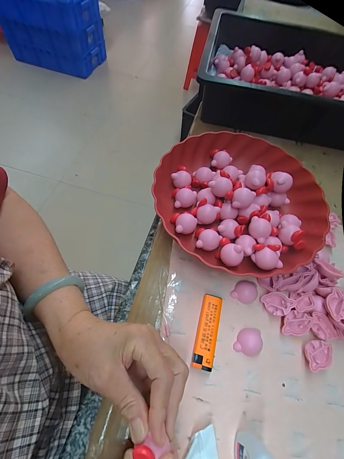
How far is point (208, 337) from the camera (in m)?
0.25
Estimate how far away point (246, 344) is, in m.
0.25
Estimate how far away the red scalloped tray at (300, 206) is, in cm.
33.6
